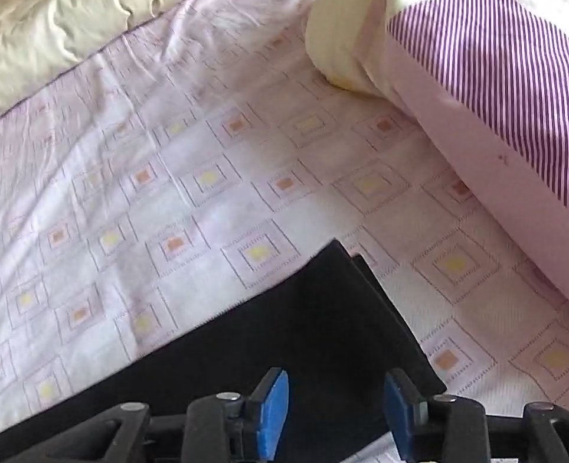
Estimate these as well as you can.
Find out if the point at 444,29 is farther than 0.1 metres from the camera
Yes.

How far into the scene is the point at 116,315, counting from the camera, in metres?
The camera is 0.278 metres from the point at 116,315.

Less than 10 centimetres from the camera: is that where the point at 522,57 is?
No.

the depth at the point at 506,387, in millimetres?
Approximately 197 millimetres.

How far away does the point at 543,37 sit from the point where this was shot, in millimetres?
234 millimetres or so.

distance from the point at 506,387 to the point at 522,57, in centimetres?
I get 19.6 centimetres.

